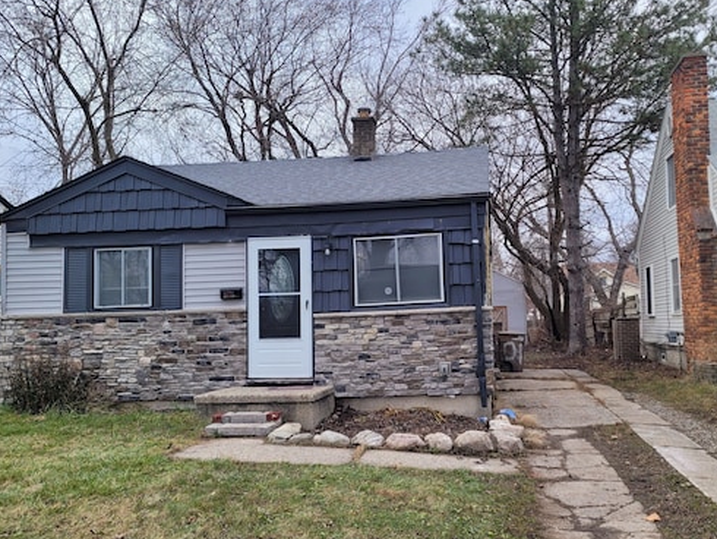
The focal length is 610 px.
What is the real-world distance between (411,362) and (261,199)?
316 cm

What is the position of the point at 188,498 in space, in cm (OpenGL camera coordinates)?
(-118, -159, -430)

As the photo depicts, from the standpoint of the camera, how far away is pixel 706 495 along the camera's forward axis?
173 inches

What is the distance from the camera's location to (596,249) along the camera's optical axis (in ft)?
92.3

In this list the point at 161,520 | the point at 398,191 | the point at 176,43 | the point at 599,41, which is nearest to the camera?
the point at 161,520

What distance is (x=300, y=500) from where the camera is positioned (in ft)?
14.1

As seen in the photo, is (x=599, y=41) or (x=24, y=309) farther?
(x=599, y=41)

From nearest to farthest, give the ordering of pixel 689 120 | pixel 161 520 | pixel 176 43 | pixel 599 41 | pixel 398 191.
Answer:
pixel 161 520
pixel 398 191
pixel 689 120
pixel 599 41
pixel 176 43

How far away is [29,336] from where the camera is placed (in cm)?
896

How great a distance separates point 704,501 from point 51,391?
7930 millimetres

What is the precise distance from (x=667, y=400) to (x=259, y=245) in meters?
6.52

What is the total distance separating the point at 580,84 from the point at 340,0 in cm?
872

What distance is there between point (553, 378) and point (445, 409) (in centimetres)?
526

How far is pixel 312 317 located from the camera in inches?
327

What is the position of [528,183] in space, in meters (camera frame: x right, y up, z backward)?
(5.96, 2.98, -21.11)

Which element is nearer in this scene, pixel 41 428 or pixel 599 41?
pixel 41 428

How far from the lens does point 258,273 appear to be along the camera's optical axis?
8.56m

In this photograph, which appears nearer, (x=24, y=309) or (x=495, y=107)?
(x=24, y=309)

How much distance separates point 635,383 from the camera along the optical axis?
11.2 m

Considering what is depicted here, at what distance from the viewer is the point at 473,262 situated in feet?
25.8

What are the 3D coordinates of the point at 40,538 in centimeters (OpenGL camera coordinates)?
(-184, -156, -363)

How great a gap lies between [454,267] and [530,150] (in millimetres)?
13871

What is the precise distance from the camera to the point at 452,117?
20.1 metres
